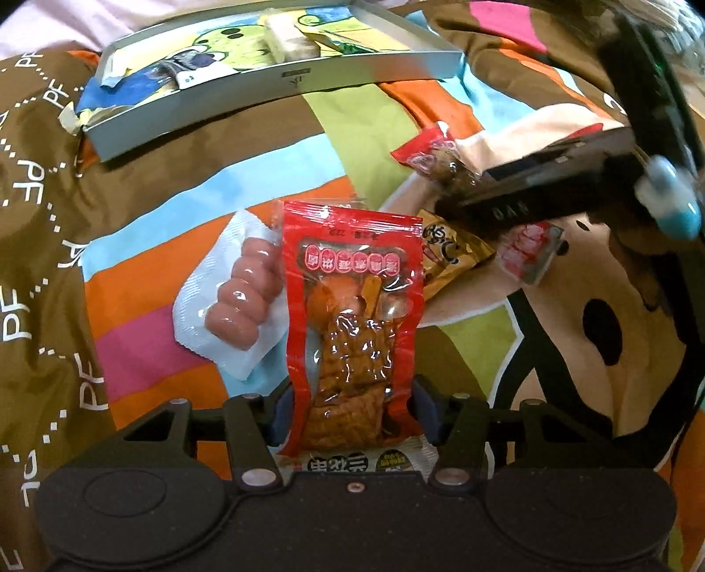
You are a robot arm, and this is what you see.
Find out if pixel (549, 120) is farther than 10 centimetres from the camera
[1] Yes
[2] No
[1]
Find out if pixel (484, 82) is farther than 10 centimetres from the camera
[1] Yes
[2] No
[1]
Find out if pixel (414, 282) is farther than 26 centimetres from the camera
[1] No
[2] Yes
[1]
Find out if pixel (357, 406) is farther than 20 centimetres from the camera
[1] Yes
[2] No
[2]
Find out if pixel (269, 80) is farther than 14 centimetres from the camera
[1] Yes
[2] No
[1]
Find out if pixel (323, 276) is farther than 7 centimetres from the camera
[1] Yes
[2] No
[1]
